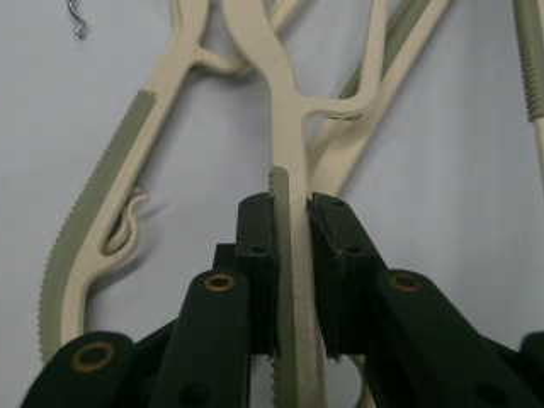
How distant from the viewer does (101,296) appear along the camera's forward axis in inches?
4.91

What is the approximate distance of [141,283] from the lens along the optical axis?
12.6 cm

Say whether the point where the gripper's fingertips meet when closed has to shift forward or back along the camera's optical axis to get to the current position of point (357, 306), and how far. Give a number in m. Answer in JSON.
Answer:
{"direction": "back", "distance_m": 0.038}

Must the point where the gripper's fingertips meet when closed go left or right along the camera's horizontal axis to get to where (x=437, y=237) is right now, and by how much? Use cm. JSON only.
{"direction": "right", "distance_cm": 5.4}

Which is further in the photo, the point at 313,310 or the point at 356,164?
the point at 356,164

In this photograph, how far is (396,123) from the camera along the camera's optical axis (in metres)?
0.151

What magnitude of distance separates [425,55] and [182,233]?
129mm

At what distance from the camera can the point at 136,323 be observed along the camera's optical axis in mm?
121

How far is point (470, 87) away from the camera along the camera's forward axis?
0.157 m

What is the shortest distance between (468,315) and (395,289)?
7.0 cm

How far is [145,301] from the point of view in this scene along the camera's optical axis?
0.407ft

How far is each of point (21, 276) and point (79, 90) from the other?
0.082m

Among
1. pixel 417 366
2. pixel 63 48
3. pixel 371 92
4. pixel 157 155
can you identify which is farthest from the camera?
pixel 63 48

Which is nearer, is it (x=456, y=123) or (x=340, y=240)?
(x=340, y=240)

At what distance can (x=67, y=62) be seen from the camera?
6.51 inches

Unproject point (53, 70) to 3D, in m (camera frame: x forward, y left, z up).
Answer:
(0.163, 0.100, 0.061)

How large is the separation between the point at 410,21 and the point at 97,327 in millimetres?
171

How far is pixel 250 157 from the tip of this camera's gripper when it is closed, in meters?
0.043

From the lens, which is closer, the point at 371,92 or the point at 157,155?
the point at 371,92

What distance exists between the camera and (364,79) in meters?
0.125

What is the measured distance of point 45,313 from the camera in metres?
0.114

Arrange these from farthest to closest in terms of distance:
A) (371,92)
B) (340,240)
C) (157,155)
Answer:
(157,155), (371,92), (340,240)

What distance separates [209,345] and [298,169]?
67 mm

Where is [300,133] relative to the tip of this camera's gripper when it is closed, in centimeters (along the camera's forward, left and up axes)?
(0.3, -0.5, 3.0)

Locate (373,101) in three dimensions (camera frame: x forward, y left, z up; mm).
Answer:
(120, -32, 33)

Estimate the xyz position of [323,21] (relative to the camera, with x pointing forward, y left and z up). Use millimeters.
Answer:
(173, -24, 85)

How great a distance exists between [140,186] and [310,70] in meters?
0.087
